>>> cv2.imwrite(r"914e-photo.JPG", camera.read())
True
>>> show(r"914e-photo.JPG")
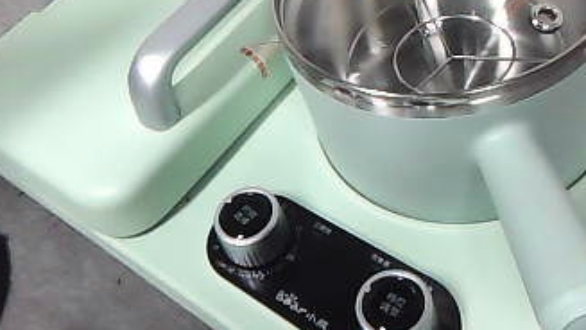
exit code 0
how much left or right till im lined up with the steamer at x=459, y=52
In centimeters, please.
right by 7.2

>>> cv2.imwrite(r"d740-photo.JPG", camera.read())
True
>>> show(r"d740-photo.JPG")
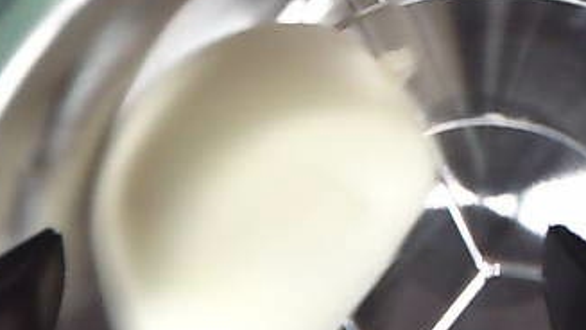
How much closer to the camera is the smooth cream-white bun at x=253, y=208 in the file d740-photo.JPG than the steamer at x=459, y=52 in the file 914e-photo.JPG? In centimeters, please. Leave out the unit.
24.9

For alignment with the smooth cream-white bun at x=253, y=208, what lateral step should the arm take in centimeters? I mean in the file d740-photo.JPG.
left by 0.9

